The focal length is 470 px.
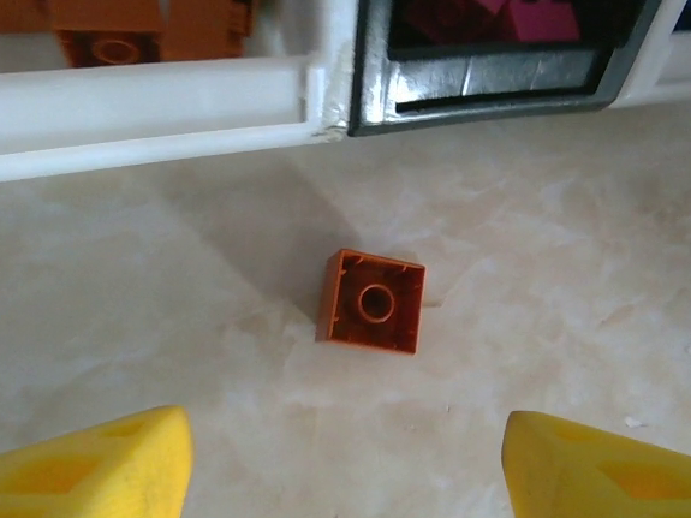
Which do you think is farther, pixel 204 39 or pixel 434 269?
pixel 434 269

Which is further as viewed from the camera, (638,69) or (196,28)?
(638,69)

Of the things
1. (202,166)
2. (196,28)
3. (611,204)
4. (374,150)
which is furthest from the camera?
(611,204)

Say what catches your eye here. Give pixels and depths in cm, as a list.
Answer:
- orange brick (371, 301): 16.5 cm
- black bin (496, 95): 17.8 cm

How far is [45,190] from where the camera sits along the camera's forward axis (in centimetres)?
16.0

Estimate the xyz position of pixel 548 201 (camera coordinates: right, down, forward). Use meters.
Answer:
(0.093, -0.026, 0.217)

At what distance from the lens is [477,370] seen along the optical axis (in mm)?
191

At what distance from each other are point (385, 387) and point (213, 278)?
0.249ft

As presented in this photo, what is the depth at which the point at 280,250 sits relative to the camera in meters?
0.178

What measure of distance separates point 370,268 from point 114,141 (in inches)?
3.55

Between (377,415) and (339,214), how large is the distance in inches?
3.08

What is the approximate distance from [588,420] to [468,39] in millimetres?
171

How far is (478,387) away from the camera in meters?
0.190

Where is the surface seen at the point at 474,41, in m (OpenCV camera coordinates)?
(0.055, -0.092, 0.200)

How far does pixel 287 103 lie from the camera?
0.149 m

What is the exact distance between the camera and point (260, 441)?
0.537 ft

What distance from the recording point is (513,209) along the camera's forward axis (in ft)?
0.691

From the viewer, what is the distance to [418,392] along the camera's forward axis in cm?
18.3
